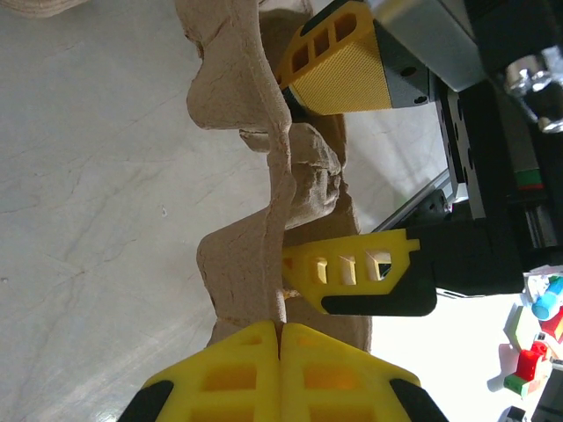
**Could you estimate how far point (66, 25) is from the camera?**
303 mm

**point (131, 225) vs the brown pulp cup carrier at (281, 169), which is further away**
point (131, 225)

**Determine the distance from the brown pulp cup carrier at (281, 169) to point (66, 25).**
314 mm

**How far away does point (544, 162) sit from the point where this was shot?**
91 mm

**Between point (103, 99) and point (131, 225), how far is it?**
119 mm

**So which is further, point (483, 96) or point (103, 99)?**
point (103, 99)

